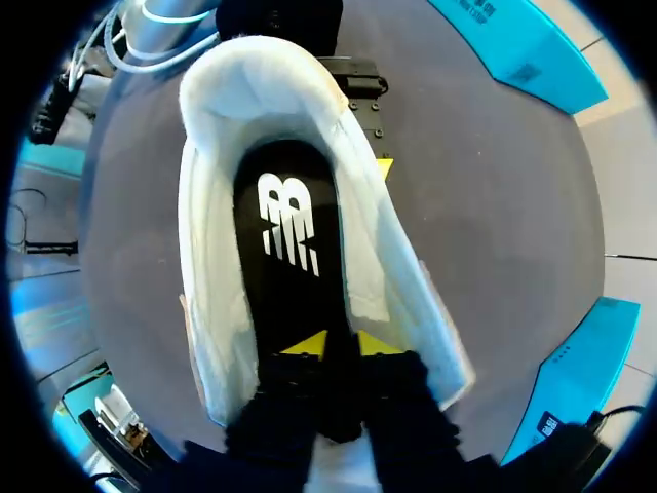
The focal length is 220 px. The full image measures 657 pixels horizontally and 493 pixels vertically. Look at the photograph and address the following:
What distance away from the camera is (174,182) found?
144 millimetres

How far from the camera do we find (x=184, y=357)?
14.9cm

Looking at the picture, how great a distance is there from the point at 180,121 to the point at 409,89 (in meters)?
0.230

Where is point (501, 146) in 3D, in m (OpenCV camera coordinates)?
(0.170, -0.114, 0.166)

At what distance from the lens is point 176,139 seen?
142mm

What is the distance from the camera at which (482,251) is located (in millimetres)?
167

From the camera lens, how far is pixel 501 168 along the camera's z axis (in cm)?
16.6

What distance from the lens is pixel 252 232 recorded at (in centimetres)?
11.0

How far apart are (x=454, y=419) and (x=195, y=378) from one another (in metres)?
0.290

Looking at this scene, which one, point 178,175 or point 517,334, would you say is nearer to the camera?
point 178,175

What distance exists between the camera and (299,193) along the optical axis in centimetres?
11.1

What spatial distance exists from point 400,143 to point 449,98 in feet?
0.298

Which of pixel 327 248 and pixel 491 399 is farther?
pixel 491 399

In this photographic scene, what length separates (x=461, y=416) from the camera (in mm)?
175

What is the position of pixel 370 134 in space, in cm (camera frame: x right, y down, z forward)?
(1.6, -6.9, 11.2)

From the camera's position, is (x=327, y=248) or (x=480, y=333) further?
(x=480, y=333)

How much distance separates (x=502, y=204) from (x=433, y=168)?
0.277ft

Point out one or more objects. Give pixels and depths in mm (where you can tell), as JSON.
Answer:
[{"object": "white collar", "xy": [211, 205]}, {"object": "black insole", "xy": [288, 240], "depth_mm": 113}]
